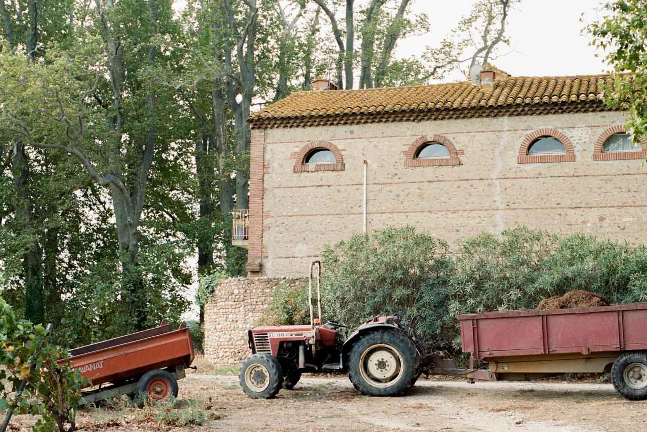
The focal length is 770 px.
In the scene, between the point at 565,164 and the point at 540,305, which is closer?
the point at 540,305

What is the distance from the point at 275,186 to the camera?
22442mm

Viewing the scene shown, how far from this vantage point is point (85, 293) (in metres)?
29.2

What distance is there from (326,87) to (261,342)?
1454 cm

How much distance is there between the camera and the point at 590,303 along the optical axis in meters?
12.3

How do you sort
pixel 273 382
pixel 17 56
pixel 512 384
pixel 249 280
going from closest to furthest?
1. pixel 273 382
2. pixel 512 384
3. pixel 249 280
4. pixel 17 56

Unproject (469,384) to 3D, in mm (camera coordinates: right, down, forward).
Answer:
(2845, 3284, 15030)

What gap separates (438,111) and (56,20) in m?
17.9

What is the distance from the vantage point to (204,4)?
31.3 m

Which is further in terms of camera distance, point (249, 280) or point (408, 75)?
point (408, 75)

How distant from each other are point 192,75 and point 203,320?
30.3 ft

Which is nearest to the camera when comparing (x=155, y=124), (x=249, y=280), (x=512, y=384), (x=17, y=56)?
(x=512, y=384)

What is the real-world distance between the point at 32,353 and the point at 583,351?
26.8 ft

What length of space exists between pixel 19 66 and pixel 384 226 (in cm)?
1262

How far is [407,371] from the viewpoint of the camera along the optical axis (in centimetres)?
1231

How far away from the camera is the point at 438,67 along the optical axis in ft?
109

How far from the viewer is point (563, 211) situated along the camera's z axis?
2078 centimetres

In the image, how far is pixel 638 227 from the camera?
66.6 feet

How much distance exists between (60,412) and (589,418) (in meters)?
6.41

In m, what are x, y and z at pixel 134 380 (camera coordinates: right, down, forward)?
(-2.81, 2.44, 11.42)

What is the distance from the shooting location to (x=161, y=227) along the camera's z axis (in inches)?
1239

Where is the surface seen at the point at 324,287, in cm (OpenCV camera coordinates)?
(2, 168, 1798)
